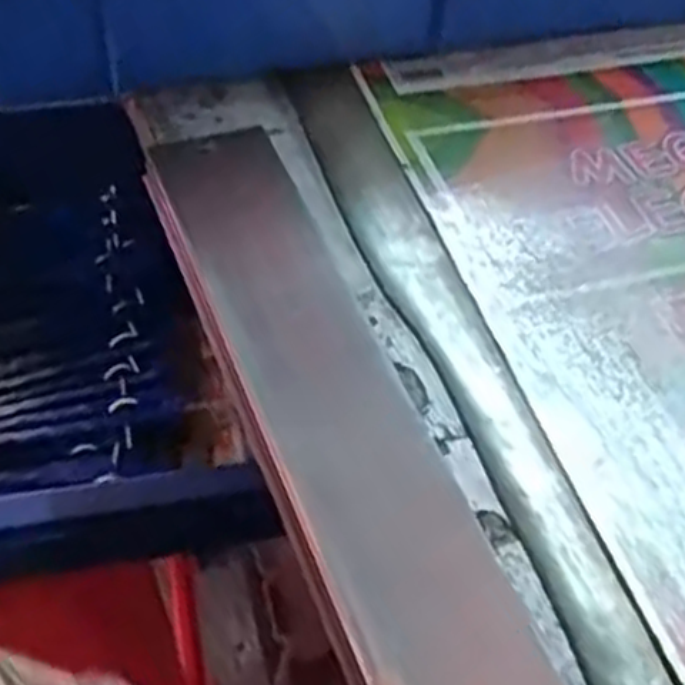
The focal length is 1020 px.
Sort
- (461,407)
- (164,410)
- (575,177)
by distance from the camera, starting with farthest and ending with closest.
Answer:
(164,410), (575,177), (461,407)

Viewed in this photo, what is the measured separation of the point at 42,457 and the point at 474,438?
25.7cm

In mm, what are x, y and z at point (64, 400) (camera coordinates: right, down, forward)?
(-140, 29, 529)

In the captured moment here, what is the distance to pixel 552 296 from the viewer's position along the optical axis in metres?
0.371

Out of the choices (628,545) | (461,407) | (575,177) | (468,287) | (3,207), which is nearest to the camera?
(628,545)

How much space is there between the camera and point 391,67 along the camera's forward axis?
0.463 metres

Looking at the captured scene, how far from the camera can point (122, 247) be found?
59.7 centimetres

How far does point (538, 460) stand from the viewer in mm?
323

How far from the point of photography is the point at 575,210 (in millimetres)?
403

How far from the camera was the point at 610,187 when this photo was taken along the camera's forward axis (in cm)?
41.4

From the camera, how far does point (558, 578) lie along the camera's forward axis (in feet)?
0.964

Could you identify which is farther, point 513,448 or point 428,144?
point 428,144

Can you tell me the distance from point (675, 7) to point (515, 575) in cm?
33.1

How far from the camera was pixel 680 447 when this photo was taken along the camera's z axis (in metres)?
0.327

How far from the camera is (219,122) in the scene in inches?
17.11

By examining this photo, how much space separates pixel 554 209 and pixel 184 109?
16.6 centimetres

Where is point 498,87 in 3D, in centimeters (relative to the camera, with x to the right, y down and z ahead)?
(7.3, -11.9, 46.5)

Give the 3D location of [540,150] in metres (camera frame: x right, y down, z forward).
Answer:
(0.085, -0.083, 0.431)

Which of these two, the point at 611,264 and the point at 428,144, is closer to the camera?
the point at 611,264

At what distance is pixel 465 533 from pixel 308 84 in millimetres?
232

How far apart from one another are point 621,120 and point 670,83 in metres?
0.046

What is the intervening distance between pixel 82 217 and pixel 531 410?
36.2 cm

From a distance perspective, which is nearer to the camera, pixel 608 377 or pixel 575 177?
pixel 608 377
